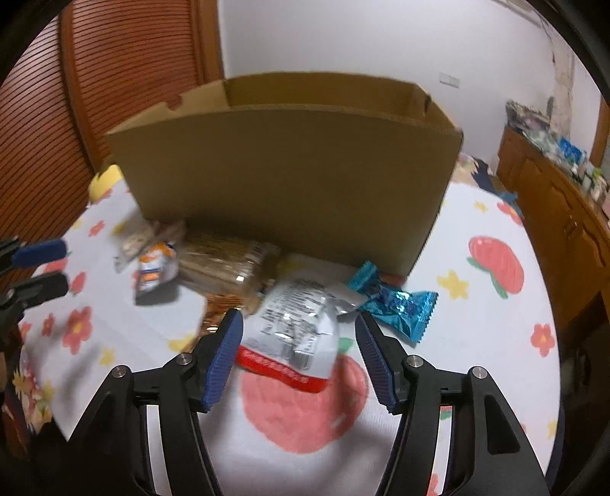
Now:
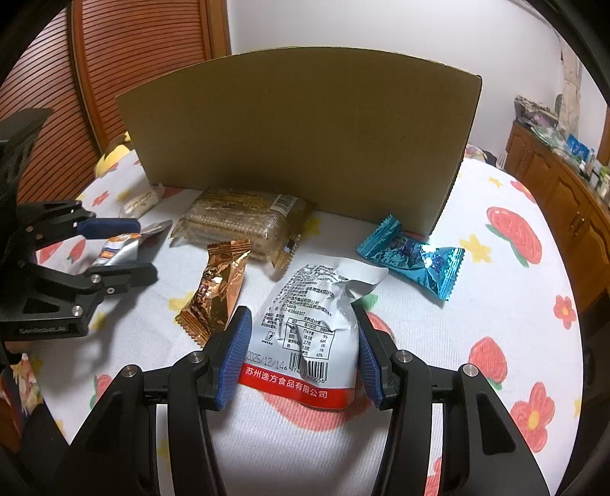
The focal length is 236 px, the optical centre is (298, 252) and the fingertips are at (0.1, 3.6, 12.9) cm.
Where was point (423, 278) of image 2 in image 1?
[397, 322]
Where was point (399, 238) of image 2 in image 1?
[375, 286]
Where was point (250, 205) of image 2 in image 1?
[228, 252]
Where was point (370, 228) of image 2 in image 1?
[347, 272]
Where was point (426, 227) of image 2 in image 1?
[404, 269]
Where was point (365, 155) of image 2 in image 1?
[345, 206]
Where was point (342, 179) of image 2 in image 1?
[319, 228]
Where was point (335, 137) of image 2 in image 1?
[314, 189]
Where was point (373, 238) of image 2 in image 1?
[350, 285]
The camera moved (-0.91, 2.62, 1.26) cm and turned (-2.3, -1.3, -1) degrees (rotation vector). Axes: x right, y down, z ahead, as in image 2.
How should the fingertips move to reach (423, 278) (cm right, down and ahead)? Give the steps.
Same point in image 1: (397, 322)
Lens distortion: too large to triangulate
Estimated depth ≈ 12.8 cm
Right of the camera ≈ 7.6 cm
Down from the camera ≈ 1.5 cm
Offset = (right, down, depth) - fingertips = (7.6, 1.5, 12.8) - (0.1, 3.6, 12.9) = (7.5, -2.1, -0.1) cm
Is that point where the fingertips would close? no
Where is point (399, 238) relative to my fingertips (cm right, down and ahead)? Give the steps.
Same point in image 1: (375, 286)
Lens distortion: small
With the camera's turn undone = (375, 286) rotated by (2.3, 1.3, 1) degrees = (380, 278)
Disparity in y = 278 - 238 = 40 px
Pixels from centre = 278 - 252 = 26 px
Depth = (focal length × move down - pixels from centre × move ahead) / disparity = (236 × 2.62 - 26 × 1.26) / 40 = (618.32 - 32.76) / 40 = 585.56 / 40 = 14.6 cm
Right of the camera ≈ 6.7 cm
Down from the camera ≈ -0.9 cm
Offset = (right, down, depth) - fingertips = (6.7, -0.9, 14.6) - (0.1, 3.6, 12.9) = (6.6, -4.5, 1.7) cm
Is that point where the fingertips would close? no
